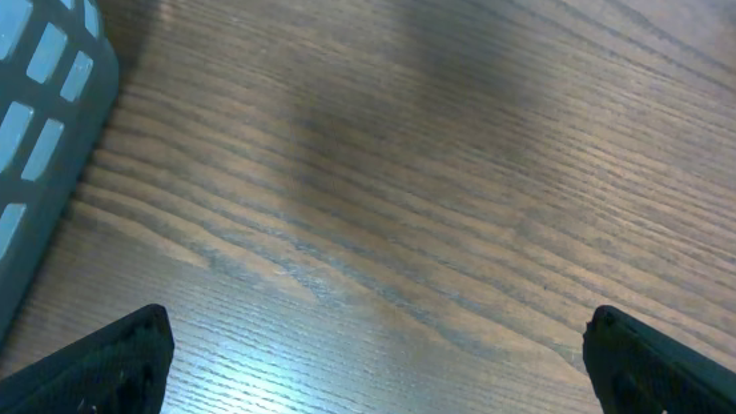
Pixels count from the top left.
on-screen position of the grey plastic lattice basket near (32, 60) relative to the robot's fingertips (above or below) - Above
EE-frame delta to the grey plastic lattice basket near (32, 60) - Left: 4.9in; up: 1.6in; forward: 3.4in
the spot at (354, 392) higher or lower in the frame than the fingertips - Lower
